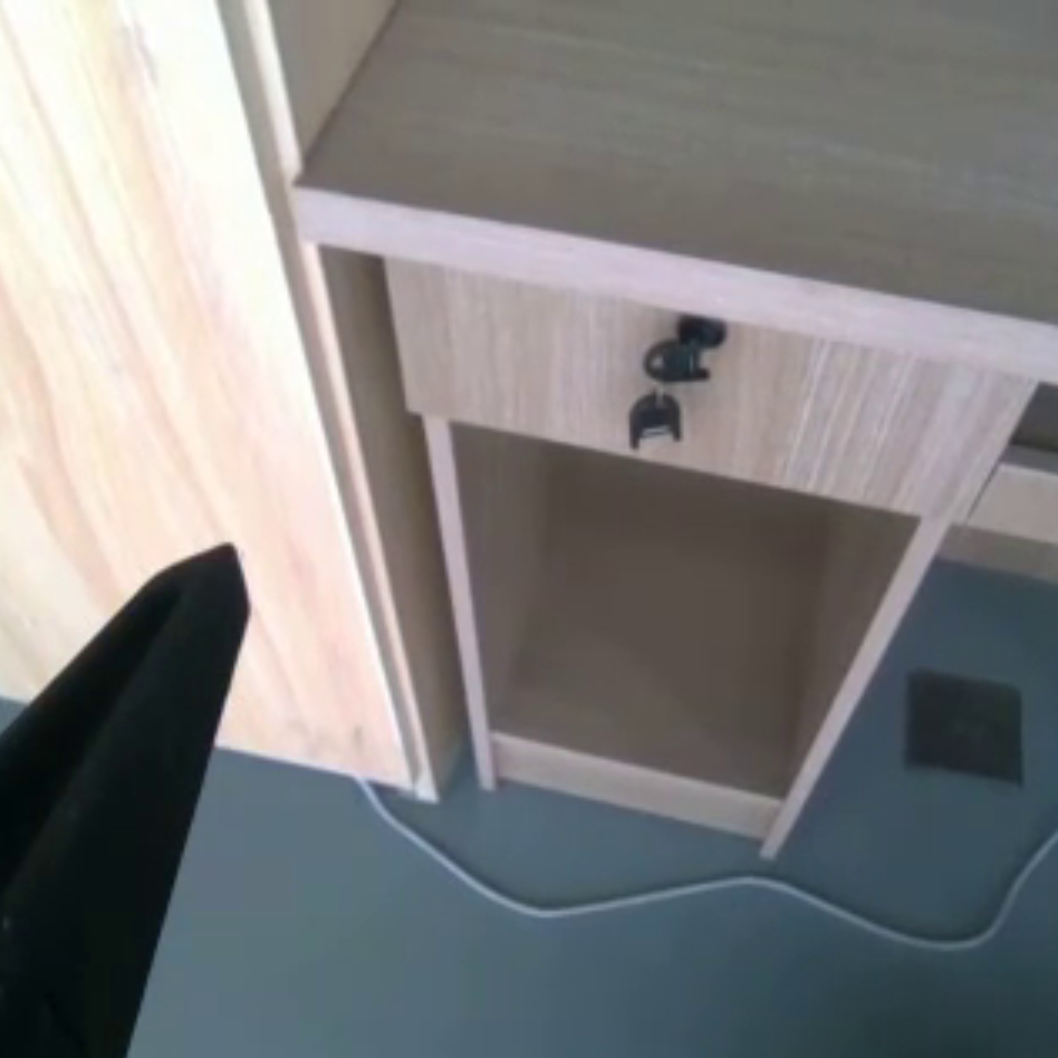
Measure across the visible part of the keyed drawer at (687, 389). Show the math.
Physical size ≈ 28.3 cm
Edge pixels: (400, 330), (994, 452)
Size in pixels = sqrt((994 - 400)^2 + (452 - 330)^2) = 606 px
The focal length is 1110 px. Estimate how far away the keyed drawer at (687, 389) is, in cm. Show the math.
Depth = focal length * physical size / size in pixels = 1110 * 28.3 / 606 = 51.8 cm
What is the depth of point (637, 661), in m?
0.993
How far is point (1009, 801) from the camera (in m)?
1.084
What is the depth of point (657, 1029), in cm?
97.1
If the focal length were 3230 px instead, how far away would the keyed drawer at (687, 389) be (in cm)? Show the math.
Depth = focal length * physical size / size in pixels = 3230 * 28.3 / 606 = 150.8 cm
